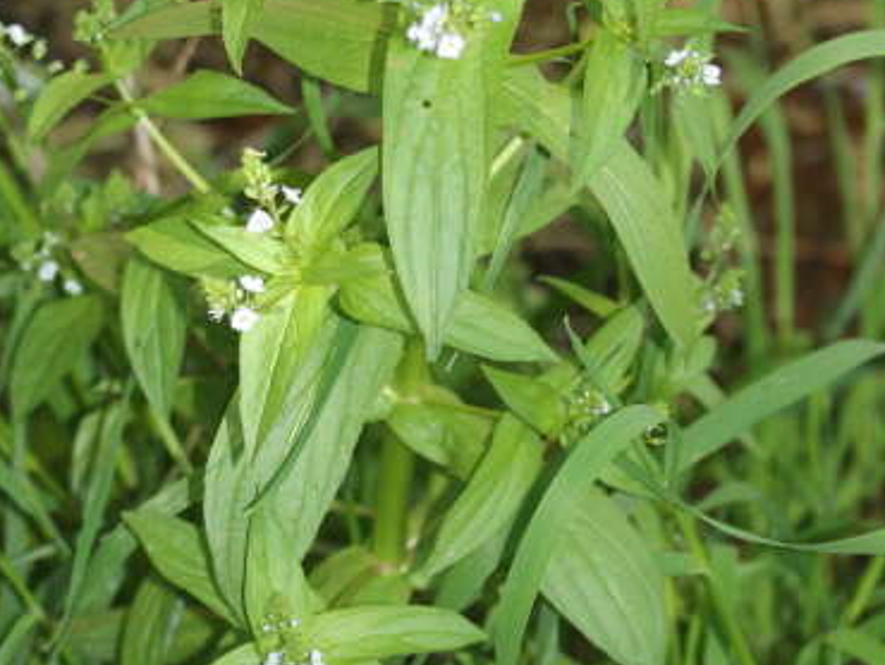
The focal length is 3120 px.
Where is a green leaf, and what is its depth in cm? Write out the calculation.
Position in the image: (434, 175)
Edge pixels: (431, 357), (434, 56)
Apparent size = √((434 - 431)² + (357 - 56)²) = 301 px
Actual size ≈ 6.8 cm
Distance = focal length · actual size / apparent size = 3120 · 6.8 / 301 = 70.5 cm
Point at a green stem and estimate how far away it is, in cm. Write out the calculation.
Position in the image: (393, 501)
Edge pixels: (391, 568), (393, 434)
Apparent size = √((393 - 391)² + (568 - 434)²) = 134 px
Actual size ≈ 3.5 cm
Distance = focal length · actual size / apparent size = 3120 · 3.5 / 134 = 81.5 cm
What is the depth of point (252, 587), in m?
0.748
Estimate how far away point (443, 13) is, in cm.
69.3
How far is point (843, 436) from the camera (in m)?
1.018
